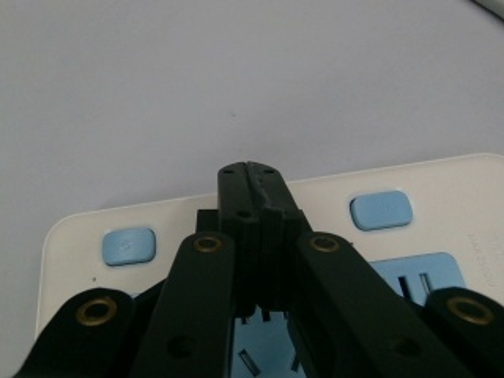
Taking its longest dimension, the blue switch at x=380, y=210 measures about 1.9 centimeters.
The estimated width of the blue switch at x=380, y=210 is 1.1 centimeters.
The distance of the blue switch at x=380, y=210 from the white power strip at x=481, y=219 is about 3.1 centimeters.
